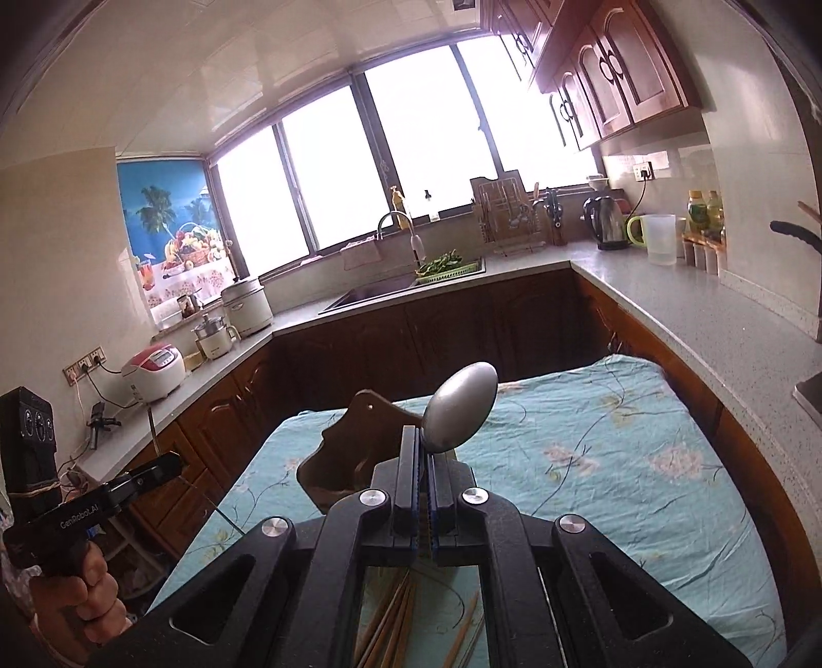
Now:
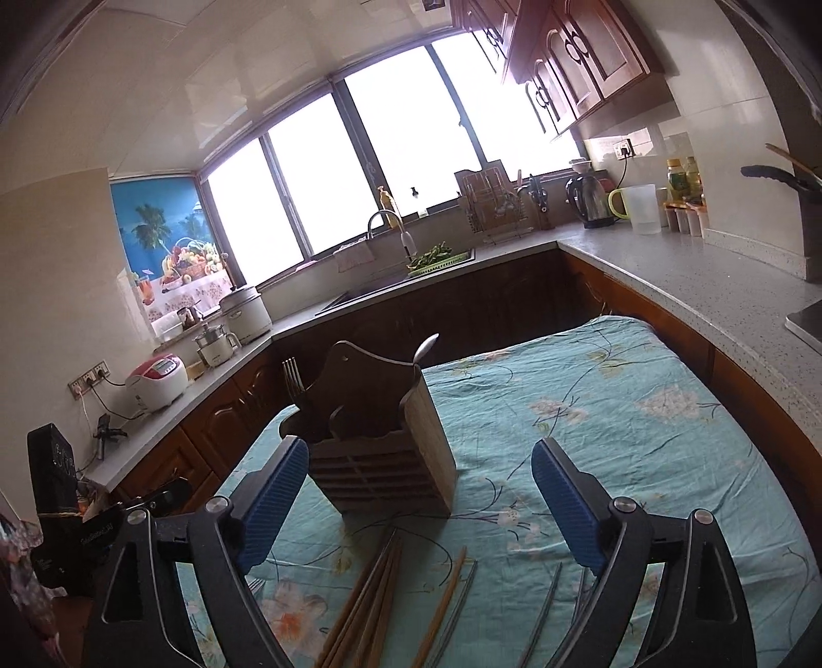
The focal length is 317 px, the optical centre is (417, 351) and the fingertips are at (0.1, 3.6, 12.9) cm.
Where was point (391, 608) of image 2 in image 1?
[407, 647]
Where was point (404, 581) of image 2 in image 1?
[419, 622]
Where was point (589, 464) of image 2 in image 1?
[597, 520]
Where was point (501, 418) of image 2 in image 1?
[514, 461]
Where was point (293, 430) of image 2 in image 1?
[313, 472]
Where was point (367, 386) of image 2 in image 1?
[389, 433]
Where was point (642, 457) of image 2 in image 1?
[647, 516]
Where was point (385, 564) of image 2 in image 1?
[399, 604]
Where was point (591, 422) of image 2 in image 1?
[602, 475]
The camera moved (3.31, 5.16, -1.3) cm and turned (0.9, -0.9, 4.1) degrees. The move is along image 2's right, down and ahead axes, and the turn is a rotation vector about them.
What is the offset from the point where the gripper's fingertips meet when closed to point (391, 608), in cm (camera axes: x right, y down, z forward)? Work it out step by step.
Match in image 1: (407, 647)
Lens distortion: too large to triangulate
Depth by eye ≈ 19.4 cm
Right of the camera ≈ -2.1 cm
Down from the camera ≈ 20.9 cm
Offset = (right, down, depth) − fingertips = (-2.1, 20.9, 19.4) − (0.1, 3.6, 12.9) = (-2.2, 17.3, 6.5) cm
Between the fingers? no
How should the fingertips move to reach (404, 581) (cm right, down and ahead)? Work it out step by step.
Match in image 1: (419, 622)
Lens distortion: too large to triangulate
Depth by eye ≈ 21.7 cm
Right of the camera ≈ -1.1 cm
Down from the camera ≈ 19.6 cm
Offset = (right, down, depth) − fingertips = (-1.1, 19.6, 21.7) − (0.1, 3.6, 12.9) = (-1.2, 16.0, 8.8) cm
Between the fingers? no
